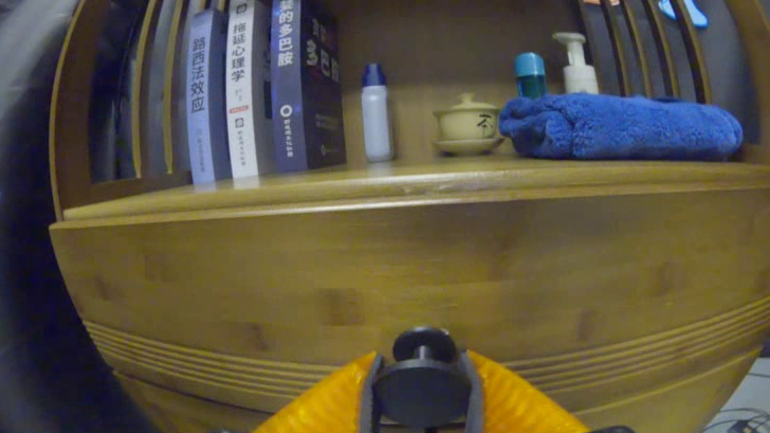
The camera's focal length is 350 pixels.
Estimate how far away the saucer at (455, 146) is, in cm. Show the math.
Real size ≈ 6.8 cm
Opposite edges: (439, 148), (498, 144)
Size in pixels = √((498 - 439)² + (148 - 144)²) = 59 px
Distance = focal length · real size / size in pixels = 350 · 6.8 / 59 = 40.3 cm
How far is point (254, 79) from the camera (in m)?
0.308
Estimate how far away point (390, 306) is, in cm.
14.8
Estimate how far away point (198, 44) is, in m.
0.281
